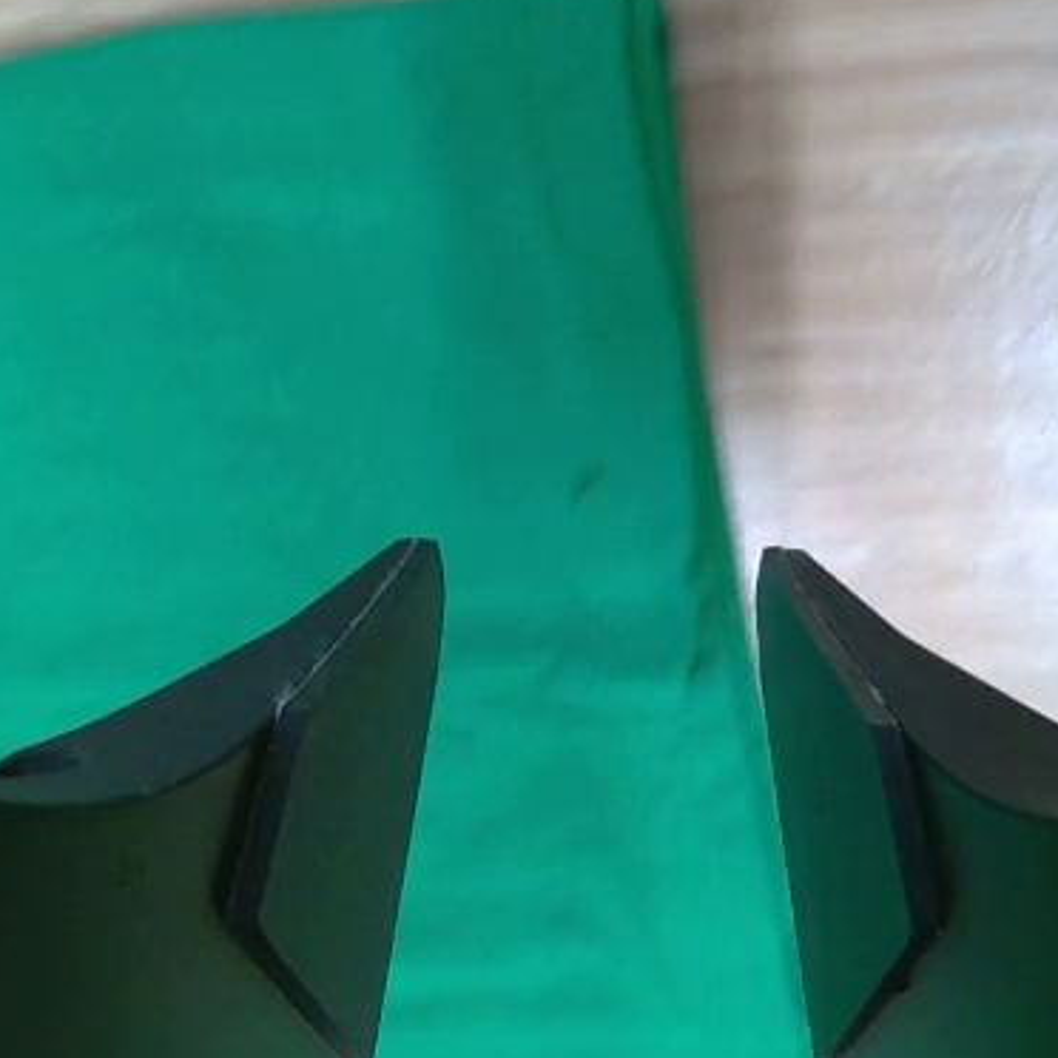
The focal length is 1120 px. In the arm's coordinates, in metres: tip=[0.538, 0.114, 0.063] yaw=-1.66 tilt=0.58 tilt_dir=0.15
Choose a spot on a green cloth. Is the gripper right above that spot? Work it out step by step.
Green cloth: pixel (100, 342)
Where the gripper would land: (634, 464)
Error right in the picture ≈ -0.095 m
Error up in the picture ≈ 0.018 m
Picture right, in the arm's axes = (cos(yaw), sin(yaw)) = (cos(-1.66), sin(-1.66)) = (-0.089, -0.996)
Picture up, in the arm's axes = (-sin(yaw), cos(yaw)) = (0.996, -0.089)
Move = error right * picture right + error up * picture up = -0.095 * (-0.089, -0.996) + 0.018 * (0.996, -0.089) = (0.026, 0.093) m
New position = tip + move = (0.538, 0.114) + (0.026, 0.093) = (0.564, 0.207) m
Distance to move = sqrt(0.026^2 + 0.093^2) = 0.097 m
Lined up (within 0.02 m)? 0.097 >= 0.02, so no
